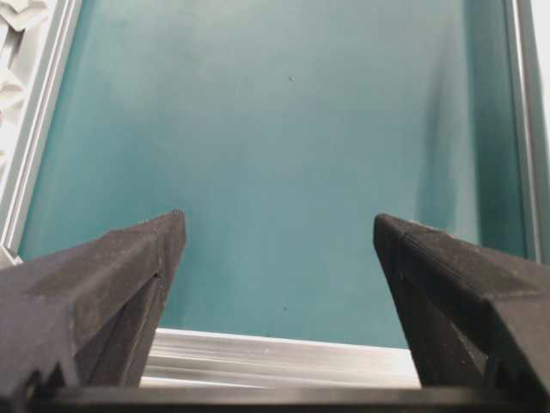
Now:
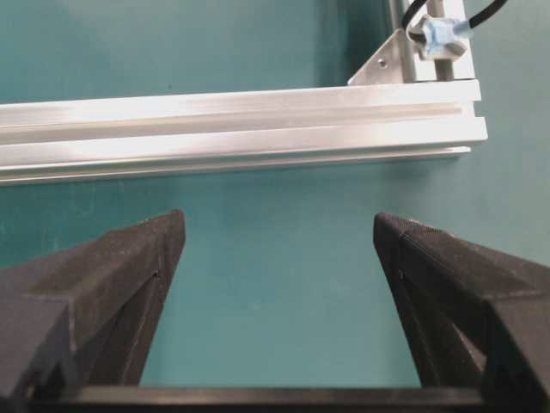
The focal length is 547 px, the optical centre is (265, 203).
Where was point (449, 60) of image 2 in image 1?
out of view
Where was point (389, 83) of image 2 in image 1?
hidden
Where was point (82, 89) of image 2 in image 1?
[191, 297]
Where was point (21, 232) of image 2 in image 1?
out of view
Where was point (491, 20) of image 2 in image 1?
out of view
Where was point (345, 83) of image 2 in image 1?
hidden
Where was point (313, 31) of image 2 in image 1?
hidden
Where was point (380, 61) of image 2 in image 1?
hidden
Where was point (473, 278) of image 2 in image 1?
on the gripper
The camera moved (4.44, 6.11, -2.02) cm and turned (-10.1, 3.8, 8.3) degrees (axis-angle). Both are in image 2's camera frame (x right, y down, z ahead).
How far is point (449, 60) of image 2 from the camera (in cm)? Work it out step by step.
Match in image 1: out of view, so can't triangulate
Estimated depth: about 25.5 cm
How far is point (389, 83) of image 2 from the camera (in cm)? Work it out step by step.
Match in image 1: hidden, so can't triangulate
Estimated depth: about 25.6 cm
